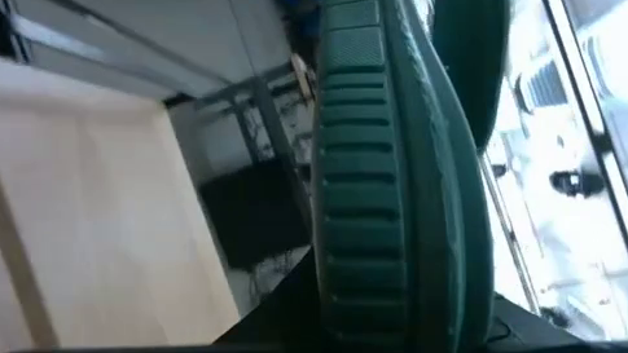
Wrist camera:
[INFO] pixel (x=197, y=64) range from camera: 11.3ft
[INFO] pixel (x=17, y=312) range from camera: 1.2ft
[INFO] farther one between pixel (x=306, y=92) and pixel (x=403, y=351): pixel (x=306, y=92)
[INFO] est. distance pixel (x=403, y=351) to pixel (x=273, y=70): 10.3ft
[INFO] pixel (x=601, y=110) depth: 7.6ft
